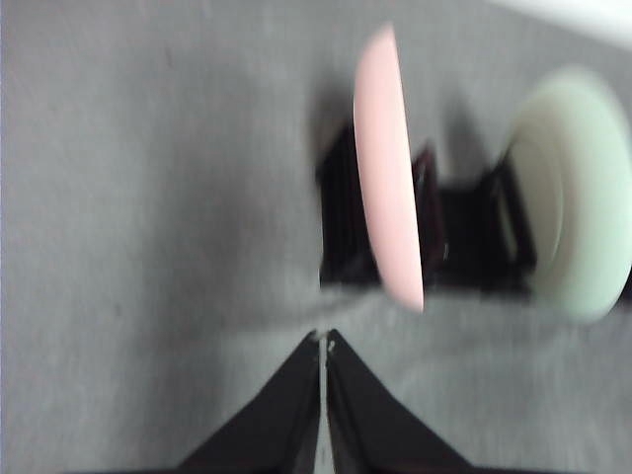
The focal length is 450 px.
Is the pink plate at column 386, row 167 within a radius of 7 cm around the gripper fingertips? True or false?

false

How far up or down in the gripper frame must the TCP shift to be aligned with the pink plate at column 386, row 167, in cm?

2 cm up

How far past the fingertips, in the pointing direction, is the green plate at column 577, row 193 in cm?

about 17 cm

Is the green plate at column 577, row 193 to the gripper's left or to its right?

right

